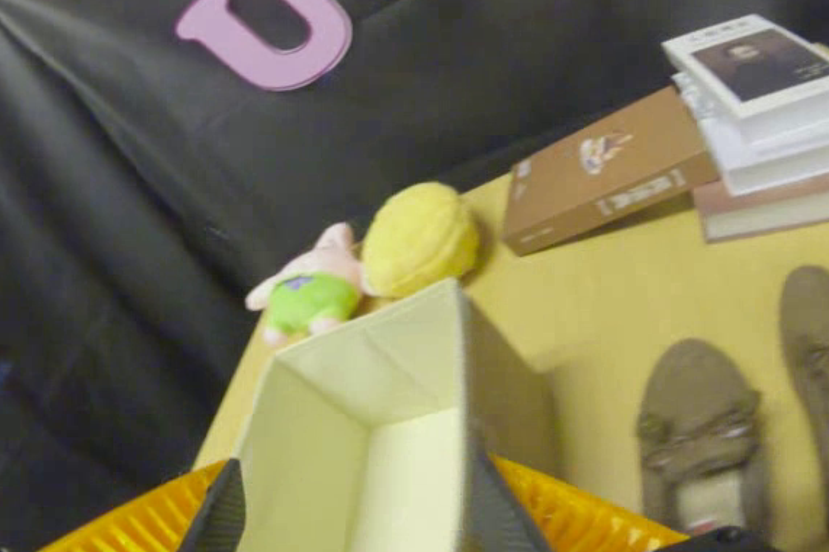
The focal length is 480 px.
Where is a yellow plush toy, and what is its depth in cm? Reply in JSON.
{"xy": [420, 246], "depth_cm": 57.5}
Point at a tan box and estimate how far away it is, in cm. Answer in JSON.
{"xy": [632, 159], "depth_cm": 45.3}
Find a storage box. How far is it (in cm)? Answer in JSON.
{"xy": [407, 391], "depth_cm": 44.0}
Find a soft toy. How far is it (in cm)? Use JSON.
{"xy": [309, 294], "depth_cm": 68.7}
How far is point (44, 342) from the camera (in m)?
0.819
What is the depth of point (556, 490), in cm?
11.1
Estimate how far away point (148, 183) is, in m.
1.041
